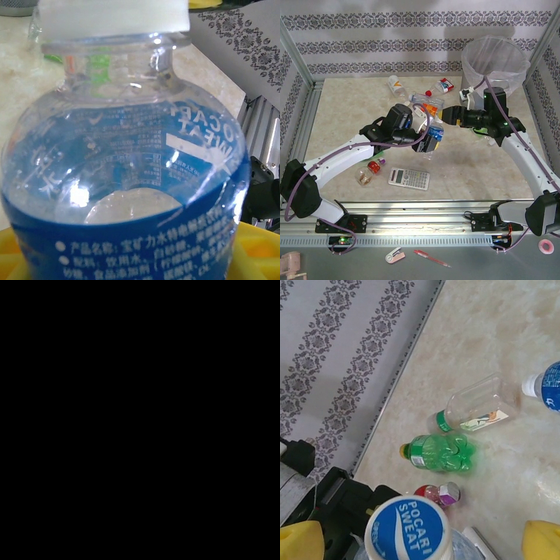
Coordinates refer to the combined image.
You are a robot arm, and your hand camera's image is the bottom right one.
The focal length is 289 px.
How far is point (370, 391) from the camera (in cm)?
82.3
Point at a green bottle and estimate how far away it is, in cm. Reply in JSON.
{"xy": [440, 453], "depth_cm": 45.4}
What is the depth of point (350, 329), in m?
0.75
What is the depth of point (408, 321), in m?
0.83
